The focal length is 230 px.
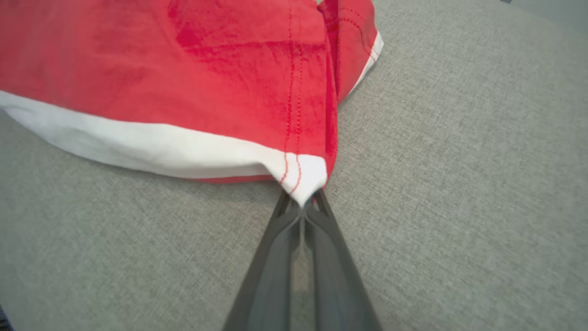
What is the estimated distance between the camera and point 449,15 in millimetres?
172

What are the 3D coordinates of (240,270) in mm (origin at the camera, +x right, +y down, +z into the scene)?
(-22, 43, 92)

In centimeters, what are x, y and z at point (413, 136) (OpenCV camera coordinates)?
(6.0, -1.4, 11.3)

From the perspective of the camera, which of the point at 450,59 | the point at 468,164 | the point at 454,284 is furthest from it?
the point at 450,59

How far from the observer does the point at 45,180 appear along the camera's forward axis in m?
0.12

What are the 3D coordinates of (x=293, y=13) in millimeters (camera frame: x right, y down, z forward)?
(0, -76, 113)

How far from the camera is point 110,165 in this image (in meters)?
0.12

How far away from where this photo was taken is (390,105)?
0.12 m

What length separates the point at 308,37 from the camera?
108 mm

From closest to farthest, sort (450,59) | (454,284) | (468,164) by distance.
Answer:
(454,284) → (468,164) → (450,59)

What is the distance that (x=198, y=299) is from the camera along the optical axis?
9.0cm

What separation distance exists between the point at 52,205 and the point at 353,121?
16.6 centimetres

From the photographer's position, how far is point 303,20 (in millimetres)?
111

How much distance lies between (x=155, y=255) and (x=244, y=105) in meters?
0.08

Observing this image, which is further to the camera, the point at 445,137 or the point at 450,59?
the point at 450,59

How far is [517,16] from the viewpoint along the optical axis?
17.8 centimetres

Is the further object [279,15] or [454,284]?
[279,15]

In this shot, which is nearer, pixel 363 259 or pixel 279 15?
pixel 363 259

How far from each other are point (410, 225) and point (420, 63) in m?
0.10

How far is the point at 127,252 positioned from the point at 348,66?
13.6 centimetres

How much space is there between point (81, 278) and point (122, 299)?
2.6 cm

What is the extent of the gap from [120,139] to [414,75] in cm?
15.5

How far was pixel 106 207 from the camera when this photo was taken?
10.9 cm
